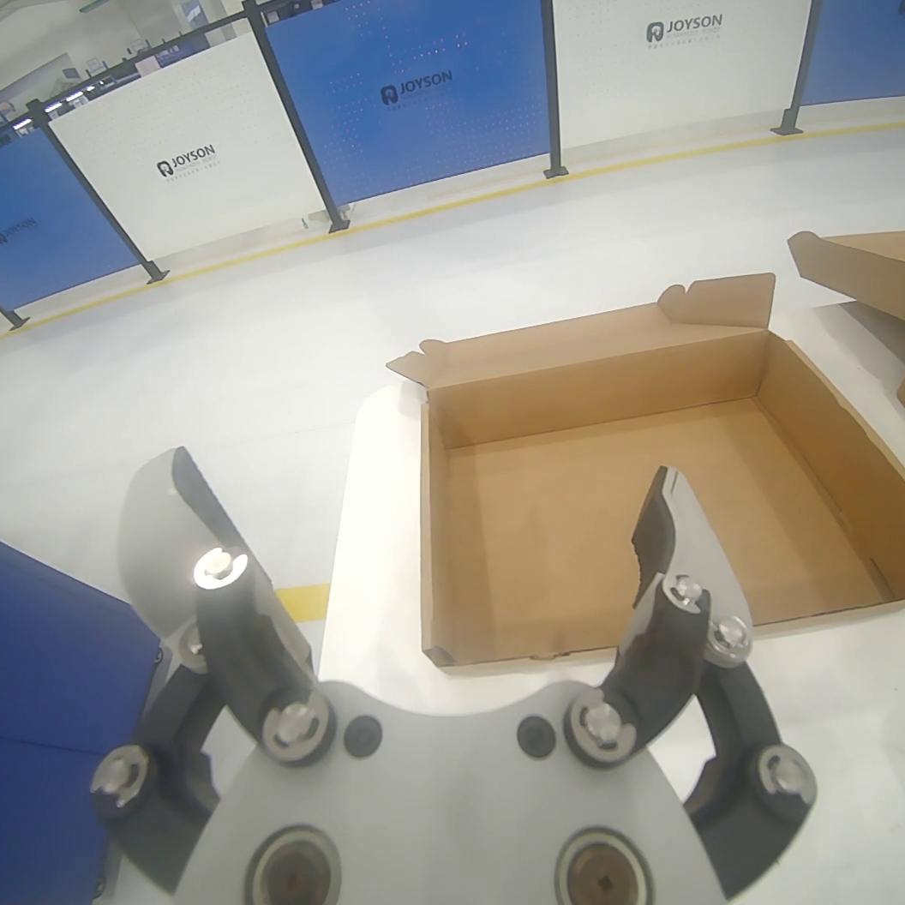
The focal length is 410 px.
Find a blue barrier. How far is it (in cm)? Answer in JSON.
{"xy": [406, 92], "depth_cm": 227.0}
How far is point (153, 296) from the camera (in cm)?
276.7
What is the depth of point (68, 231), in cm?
267.2
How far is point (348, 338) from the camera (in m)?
1.945
